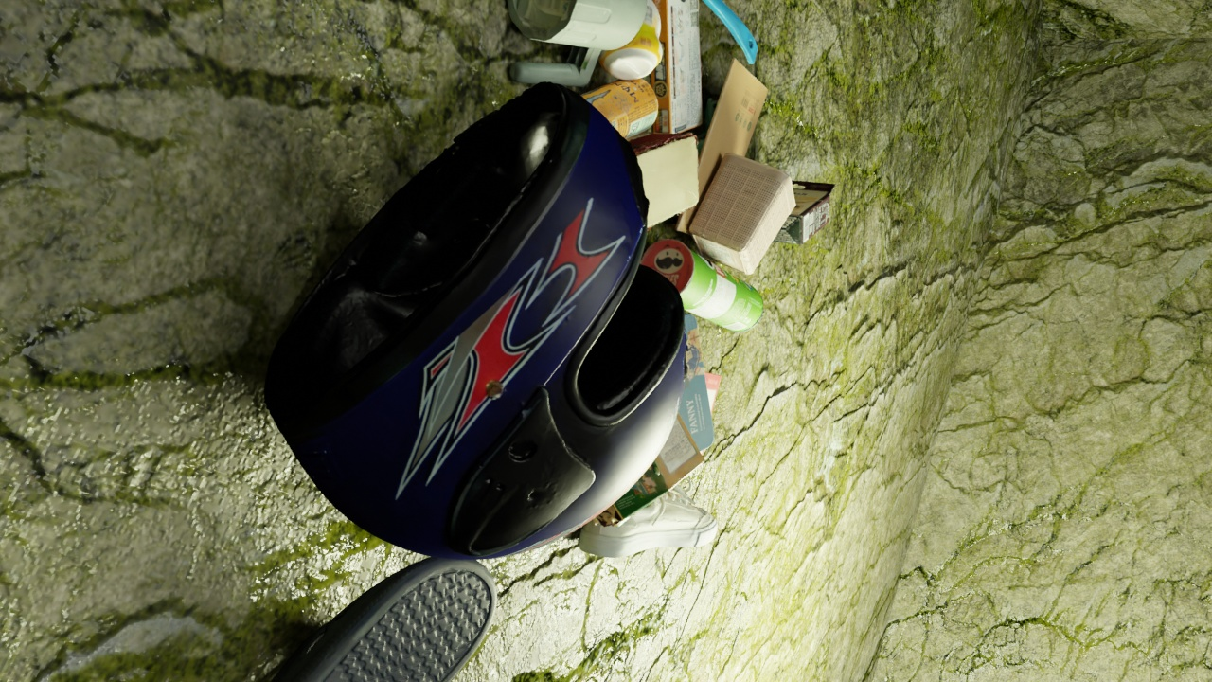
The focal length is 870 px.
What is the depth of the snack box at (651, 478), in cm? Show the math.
Opposite edges: (685, 424), (602, 525)
Real size across the view ≈ 14.0 cm
Apparent size = √((685 - 602)² + (525 - 424)²) = 131 px
Depth = focal length · real size / apparent size = 870 · 14.0 / 131 = 93.0 cm
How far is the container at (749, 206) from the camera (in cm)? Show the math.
Opposite edges: (768, 165), (719, 263)
Real size across the view ≈ 13.4 cm
Apparent size = √((768 - 719)² + (263 - 165)²) = 110 px
Depth = focal length · real size / apparent size = 870 · 13.4 / 110 = 106.0 cm
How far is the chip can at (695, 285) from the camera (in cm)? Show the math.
Opposite edges: (645, 251), (757, 321)
Real size across the view ≈ 16.6 cm
Apparent size = √((757 - 645)² + (321 - 251)²) = 132 px
Depth = focal length · real size / apparent size = 870 · 16.6 / 132 = 109.4 cm
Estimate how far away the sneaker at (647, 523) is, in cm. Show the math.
Opposite edges: (578, 542), (717, 522)
Real size across the view ≈ 17.2 cm
Apparent size = √((717 - 578)² + (542 - 522)²) = 140 px
Depth = focal length · real size / apparent size = 870 · 17.2 / 140 = 106.9 cm
